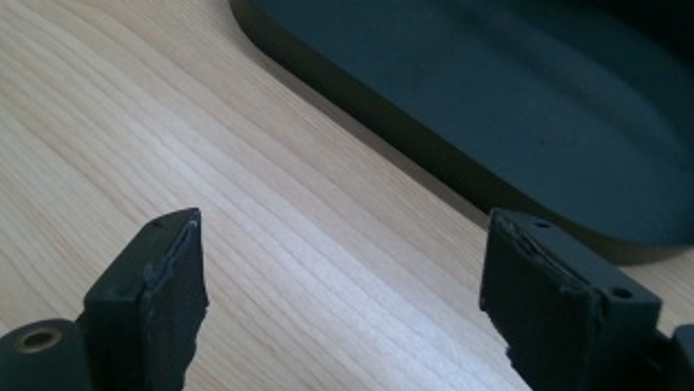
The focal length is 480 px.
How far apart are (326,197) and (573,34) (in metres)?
0.170

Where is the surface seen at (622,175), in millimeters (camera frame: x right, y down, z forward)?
(130, -9, 242)

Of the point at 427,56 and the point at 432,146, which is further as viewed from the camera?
the point at 427,56

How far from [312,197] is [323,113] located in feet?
0.154

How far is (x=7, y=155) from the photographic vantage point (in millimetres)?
216

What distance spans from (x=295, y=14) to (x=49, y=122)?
0.461 feet

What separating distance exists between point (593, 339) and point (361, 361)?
0.136m

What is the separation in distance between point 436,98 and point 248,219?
4.50 inches

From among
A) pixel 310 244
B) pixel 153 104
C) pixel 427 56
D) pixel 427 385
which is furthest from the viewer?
pixel 427 56

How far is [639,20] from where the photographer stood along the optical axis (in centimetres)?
28.0

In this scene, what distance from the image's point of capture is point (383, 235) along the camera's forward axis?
0.218 meters

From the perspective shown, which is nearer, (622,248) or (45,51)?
(622,248)

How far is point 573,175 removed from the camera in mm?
239

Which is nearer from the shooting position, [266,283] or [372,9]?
[266,283]

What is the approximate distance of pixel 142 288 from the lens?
66mm

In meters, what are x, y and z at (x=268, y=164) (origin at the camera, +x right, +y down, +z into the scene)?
(-0.038, -0.015, 0.228)

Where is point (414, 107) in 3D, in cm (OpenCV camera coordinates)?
(3.3, -4.4, 24.9)

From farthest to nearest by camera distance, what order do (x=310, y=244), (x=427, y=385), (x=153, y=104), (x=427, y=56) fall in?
1. (x=427, y=56)
2. (x=153, y=104)
3. (x=310, y=244)
4. (x=427, y=385)

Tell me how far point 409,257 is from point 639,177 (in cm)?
12.0

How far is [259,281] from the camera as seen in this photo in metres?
0.203

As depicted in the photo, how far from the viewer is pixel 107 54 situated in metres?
0.247

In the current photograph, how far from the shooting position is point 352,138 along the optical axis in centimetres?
23.8

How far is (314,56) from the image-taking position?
0.747 feet
